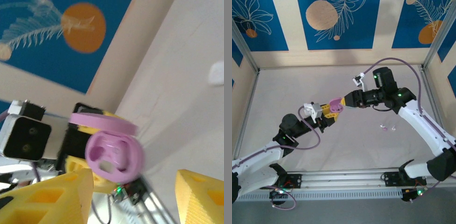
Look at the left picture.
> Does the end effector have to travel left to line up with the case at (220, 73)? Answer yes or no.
no
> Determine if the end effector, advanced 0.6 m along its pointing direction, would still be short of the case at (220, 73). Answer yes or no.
no
